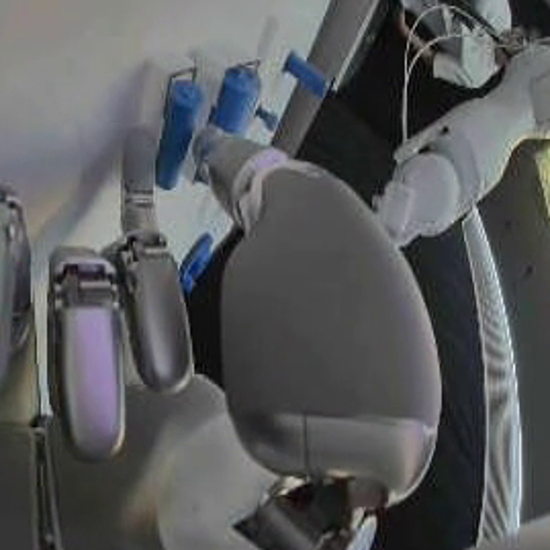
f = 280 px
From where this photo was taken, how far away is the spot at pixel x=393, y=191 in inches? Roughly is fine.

around 14 inches

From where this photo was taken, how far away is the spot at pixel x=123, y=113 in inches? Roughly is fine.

around 4 inches

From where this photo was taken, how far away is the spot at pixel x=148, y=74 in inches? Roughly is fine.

around 4 inches

